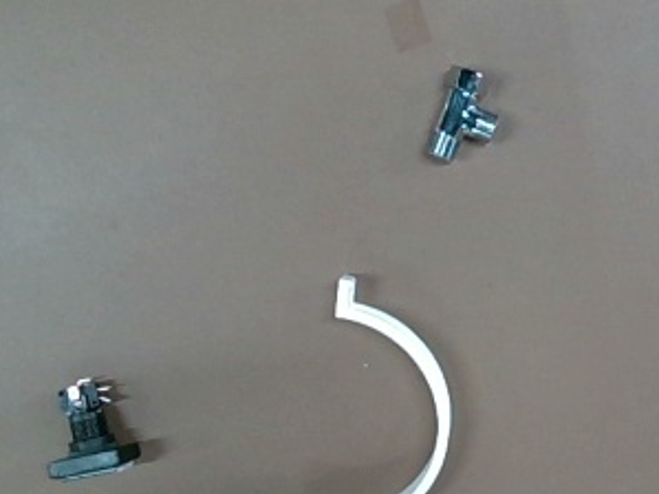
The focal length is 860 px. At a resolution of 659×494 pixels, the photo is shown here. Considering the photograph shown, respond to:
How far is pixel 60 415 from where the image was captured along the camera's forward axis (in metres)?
0.62

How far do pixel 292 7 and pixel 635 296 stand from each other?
0.943 ft

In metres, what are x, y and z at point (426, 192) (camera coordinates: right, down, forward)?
(0.064, -0.035, 0.556)

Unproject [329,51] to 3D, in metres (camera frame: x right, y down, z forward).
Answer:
(0.002, -0.123, 0.557)

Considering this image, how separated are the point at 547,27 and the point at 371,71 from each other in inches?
4.51

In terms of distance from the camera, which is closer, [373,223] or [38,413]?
[373,223]

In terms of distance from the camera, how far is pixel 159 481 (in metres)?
0.61

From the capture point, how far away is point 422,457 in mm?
575

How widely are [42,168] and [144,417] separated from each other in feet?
0.58

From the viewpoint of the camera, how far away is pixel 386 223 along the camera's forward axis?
1.846 feet

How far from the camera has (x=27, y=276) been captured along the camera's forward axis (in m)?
0.61

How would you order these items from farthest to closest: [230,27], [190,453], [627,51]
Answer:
[190,453]
[230,27]
[627,51]

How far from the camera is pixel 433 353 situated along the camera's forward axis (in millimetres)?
565

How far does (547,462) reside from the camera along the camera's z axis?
56.0cm

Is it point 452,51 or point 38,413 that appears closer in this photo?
point 452,51

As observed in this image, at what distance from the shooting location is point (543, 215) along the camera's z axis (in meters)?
0.54

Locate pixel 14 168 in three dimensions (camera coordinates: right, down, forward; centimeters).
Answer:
(-20.3, -5.0, 60.3)

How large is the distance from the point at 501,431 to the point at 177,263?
0.801 ft

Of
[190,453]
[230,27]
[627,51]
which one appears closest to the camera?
[627,51]

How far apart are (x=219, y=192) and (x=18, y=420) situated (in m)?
0.21

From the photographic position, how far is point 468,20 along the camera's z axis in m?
0.54

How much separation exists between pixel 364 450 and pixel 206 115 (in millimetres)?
245
